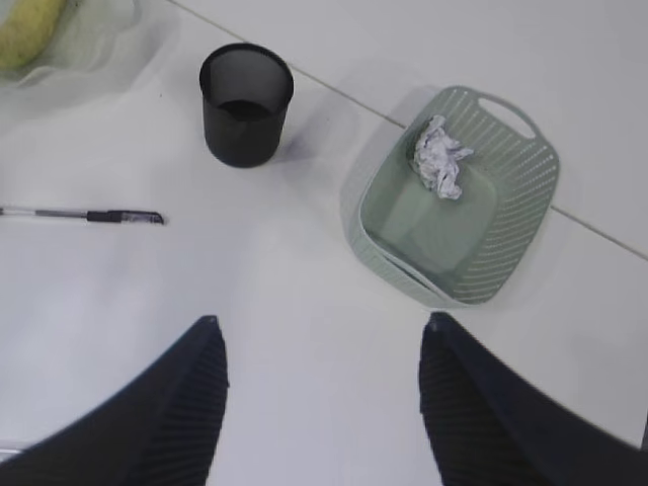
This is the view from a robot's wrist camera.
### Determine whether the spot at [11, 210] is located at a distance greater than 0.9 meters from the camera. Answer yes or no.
no

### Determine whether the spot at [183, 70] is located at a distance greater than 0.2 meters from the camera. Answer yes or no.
yes

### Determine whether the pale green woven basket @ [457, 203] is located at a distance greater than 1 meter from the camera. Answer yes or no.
no

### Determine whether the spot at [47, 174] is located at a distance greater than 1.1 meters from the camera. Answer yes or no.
no

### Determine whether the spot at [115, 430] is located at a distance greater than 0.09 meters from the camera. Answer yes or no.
no

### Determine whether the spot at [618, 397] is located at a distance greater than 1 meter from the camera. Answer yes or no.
no

